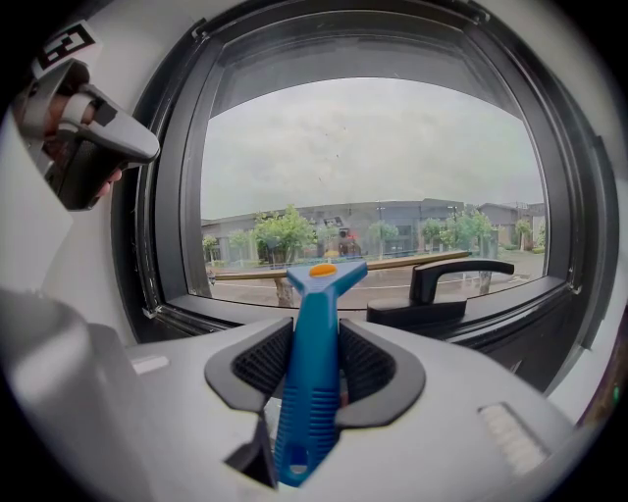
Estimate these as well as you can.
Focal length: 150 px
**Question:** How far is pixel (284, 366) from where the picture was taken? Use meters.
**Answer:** 0.081

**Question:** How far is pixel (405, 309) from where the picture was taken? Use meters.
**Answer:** 0.126

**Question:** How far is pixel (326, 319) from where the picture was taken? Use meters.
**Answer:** 0.097

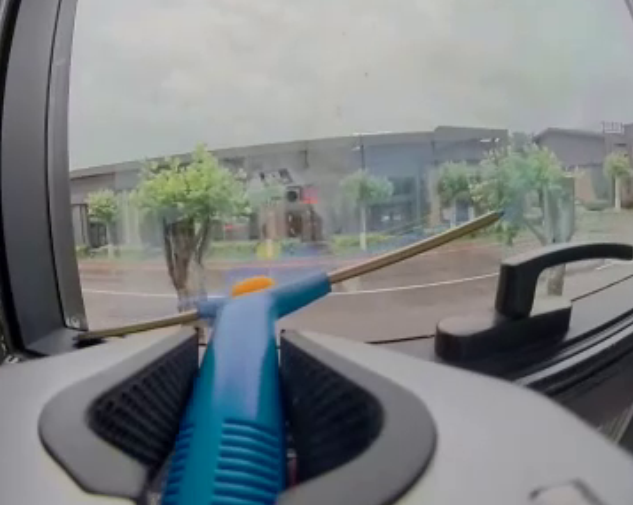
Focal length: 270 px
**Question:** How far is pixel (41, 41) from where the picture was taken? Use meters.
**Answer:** 0.111

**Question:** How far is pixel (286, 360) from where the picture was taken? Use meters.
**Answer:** 0.102

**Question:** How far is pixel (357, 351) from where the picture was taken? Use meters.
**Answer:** 0.085

